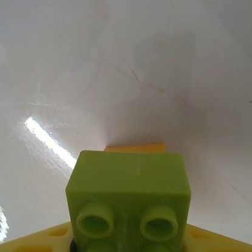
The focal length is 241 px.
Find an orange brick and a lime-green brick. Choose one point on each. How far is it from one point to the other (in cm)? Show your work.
Orange brick: pixel (135, 147), depth ≈ 12.5 cm
Lime-green brick: pixel (129, 201), depth ≈ 6.6 cm
Offset across the image ≈ 1.5 cm
Depth offset = 12.5 - 6.6 = 5.9 cm
Distance = √(offset across the image² + depth offset²) = √(1.5² + 5.9²) = 6.1 cm
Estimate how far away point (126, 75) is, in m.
0.115
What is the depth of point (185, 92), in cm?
11.4
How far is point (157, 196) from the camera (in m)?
0.064
